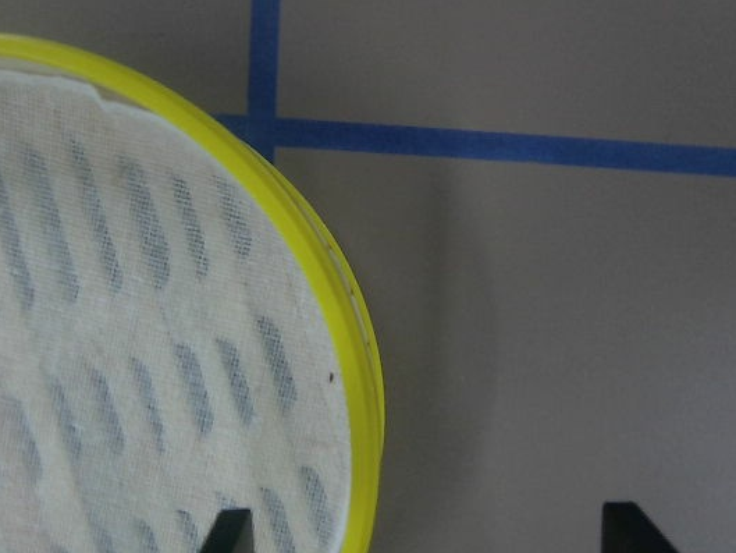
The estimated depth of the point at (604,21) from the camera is 22.6 cm.
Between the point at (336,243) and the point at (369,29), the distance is 7.5 cm.
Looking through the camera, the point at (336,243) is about 22.8 cm away.
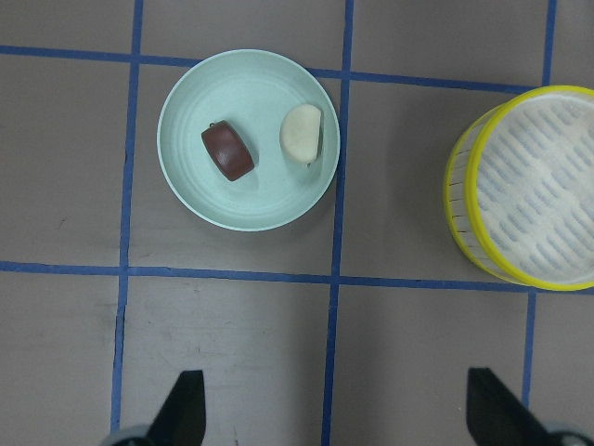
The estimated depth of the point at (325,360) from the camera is 50.4 cm.
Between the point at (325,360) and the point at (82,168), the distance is 35.6 cm.
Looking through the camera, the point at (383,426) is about 50.8 cm away.
